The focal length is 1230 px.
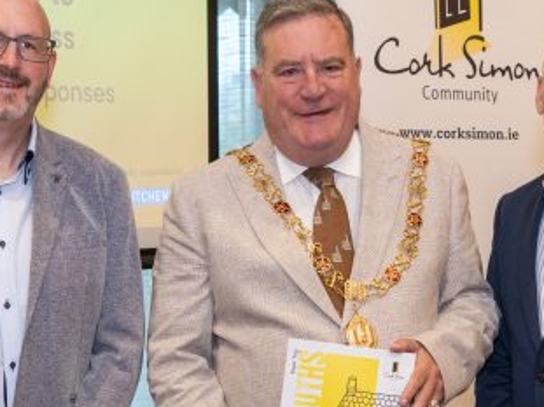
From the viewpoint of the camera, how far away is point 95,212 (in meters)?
2.39

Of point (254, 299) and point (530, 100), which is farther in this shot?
point (530, 100)

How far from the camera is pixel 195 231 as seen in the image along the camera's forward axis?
224 centimetres

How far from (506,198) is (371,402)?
0.69 metres

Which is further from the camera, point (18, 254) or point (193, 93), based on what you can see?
point (193, 93)

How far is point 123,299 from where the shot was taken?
2400mm

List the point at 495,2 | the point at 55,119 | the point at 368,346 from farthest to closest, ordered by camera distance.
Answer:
the point at 495,2
the point at 55,119
the point at 368,346

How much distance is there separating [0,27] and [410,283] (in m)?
0.87

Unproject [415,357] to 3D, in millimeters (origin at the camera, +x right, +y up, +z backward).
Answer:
(245, -263, -2085)

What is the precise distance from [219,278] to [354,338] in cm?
27

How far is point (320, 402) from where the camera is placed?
6.83 feet

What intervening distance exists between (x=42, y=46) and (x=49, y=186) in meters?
0.26

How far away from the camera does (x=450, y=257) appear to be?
2.31 meters

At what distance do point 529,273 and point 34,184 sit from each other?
3.18 ft

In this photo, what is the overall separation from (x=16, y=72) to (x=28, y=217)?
0.90 ft

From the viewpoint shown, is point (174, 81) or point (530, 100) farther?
point (530, 100)

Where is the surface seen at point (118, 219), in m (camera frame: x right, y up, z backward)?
(-0.30, -0.03, -2.42)

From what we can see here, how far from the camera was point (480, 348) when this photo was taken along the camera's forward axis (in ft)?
7.29

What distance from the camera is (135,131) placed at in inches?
148

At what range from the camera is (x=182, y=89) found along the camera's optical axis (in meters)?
3.87

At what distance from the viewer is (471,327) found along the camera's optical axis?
7.27 feet

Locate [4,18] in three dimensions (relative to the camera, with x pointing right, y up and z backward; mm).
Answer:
(-480, 333, -2285)

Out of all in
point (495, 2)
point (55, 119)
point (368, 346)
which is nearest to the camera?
point (368, 346)
